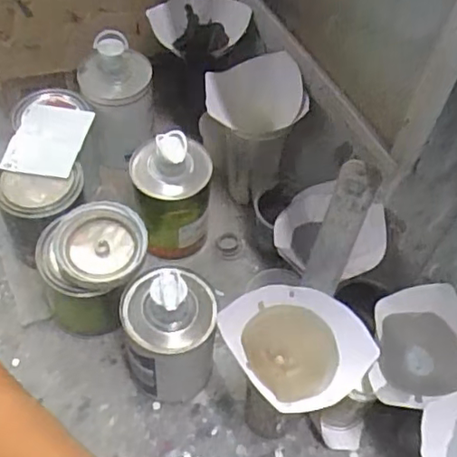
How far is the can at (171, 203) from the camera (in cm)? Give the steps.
Endpoints: (161, 133), (192, 254)
Physical size ≈ 15.6 cm
Apparent size = √((192 − 161)² + (254 − 133)²) = 125 px
Focal length ≈ 590 px
Distance = focal length × physical size / apparent size = 590 × 15.6 / 125 = 73.6 cm
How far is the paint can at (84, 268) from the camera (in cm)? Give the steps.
Endpoints: (91, 202), (90, 336)
Physical size ≈ 15.7 cm
Apparent size = √((91 − 90)² + (336 − 202)²) = 134 px
Distance = focal length × physical size / apparent size = 590 × 15.7 / 134 = 69.1 cm
